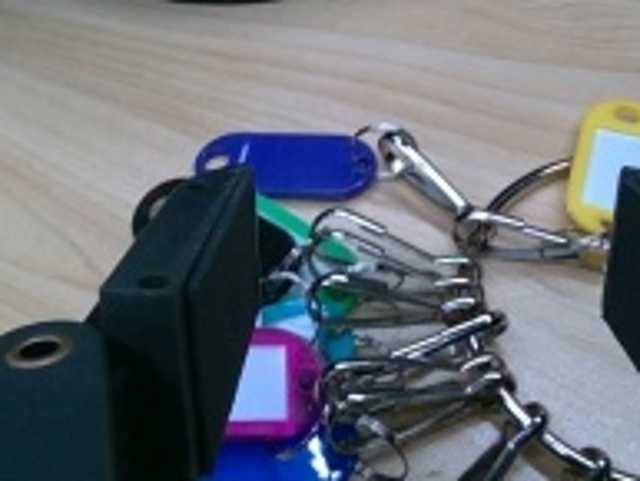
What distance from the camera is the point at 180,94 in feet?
0.693

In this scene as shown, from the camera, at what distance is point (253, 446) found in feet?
0.457

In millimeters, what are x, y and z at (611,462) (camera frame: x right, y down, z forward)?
(53, 40, 130)

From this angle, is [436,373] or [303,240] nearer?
[436,373]

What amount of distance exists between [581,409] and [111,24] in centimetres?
18.4

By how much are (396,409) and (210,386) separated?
0.244ft

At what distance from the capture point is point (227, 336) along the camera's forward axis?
86 mm

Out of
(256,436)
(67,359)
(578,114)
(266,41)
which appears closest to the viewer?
(67,359)

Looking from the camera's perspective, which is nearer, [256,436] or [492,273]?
[256,436]

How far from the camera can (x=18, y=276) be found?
0.577 feet

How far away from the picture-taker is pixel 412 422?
5.63 inches

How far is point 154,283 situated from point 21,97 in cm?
16.4

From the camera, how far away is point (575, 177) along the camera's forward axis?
17.0cm

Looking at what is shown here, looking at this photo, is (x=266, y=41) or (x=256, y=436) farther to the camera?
(x=266, y=41)

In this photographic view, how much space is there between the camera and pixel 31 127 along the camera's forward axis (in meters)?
0.208

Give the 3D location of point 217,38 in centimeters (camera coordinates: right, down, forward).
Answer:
(-3.2, -6.4, 22.7)

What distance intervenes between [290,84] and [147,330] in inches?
5.85

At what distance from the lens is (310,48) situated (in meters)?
0.221

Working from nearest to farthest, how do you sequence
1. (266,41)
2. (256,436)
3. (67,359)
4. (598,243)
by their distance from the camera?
(67,359)
(256,436)
(598,243)
(266,41)

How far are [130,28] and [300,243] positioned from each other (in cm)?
11.2

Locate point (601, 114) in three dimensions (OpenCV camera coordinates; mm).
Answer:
(74, -33, 182)

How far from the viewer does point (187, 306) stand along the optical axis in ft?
0.241

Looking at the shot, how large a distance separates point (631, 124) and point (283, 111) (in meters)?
0.094
